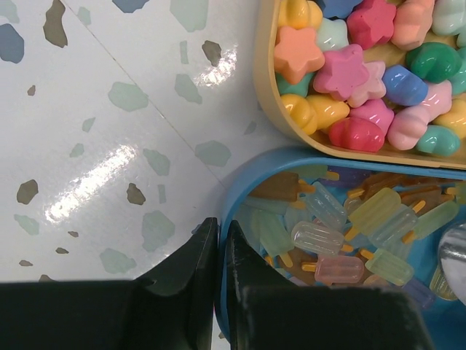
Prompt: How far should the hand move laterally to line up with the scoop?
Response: Right by 5.1 inches.

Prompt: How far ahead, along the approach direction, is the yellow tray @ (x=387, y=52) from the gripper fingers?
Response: Around 2.3 inches.

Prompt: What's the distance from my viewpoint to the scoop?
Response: Around 6.3 inches.

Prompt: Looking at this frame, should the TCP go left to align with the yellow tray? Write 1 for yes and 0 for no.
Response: 0

